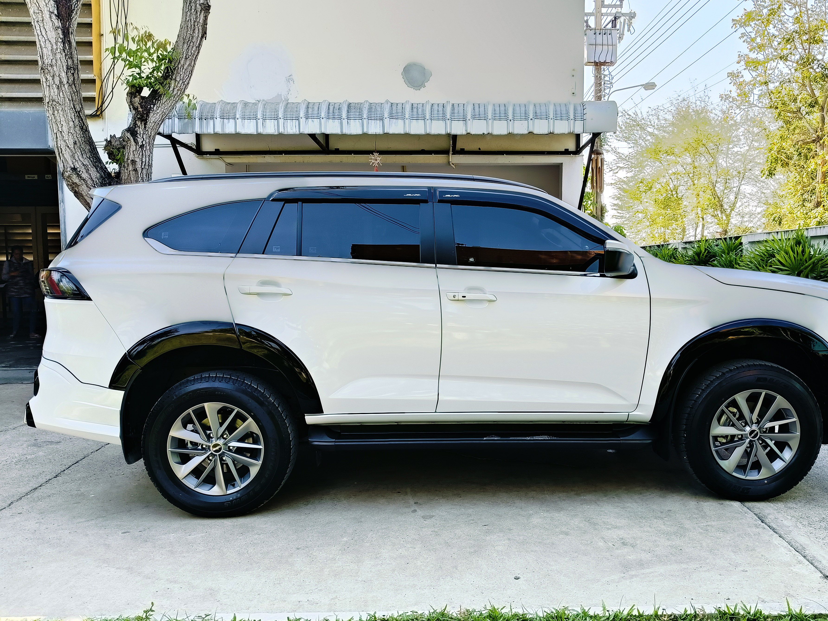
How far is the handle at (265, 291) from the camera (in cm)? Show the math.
Endpoints: (238, 289), (291, 290)
Physical size ≈ 26.7 cm
Size in the image = √((291 − 238)² + (290 − 289)²) = 53 px
Focal length ≈ 710 px
Distance = focal length × physical size ÷ size in the image = 710 × 26.7 ÷ 53 = 357.7 cm
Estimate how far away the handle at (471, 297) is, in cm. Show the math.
Endpoints: (446, 296), (496, 297)
Physical size ≈ 25.5 cm
Size in the image = √((496 − 446)² + (297 − 296)²) = 50 px
Distance = focal length × physical size ÷ size in the image = 710 × 25.5 ÷ 50 = 362.1 cm
